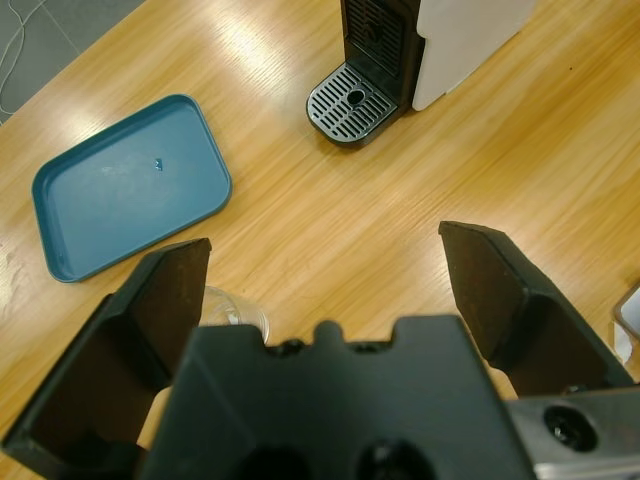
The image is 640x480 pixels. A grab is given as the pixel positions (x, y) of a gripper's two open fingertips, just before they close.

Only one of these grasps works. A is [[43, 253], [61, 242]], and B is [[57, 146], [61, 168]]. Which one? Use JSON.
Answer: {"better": "A", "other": "off_balance"}

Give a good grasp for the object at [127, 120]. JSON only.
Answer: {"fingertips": [[102, 124], [115, 150]]}

